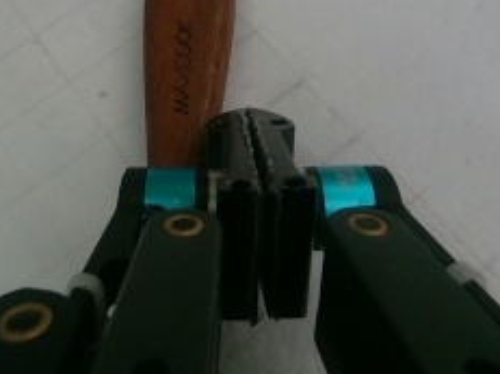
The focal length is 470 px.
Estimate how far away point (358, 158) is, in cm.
10.7
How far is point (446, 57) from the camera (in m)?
0.12
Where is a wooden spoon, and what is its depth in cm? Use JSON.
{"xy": [187, 37], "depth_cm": 11.6}
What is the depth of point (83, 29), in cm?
12.9
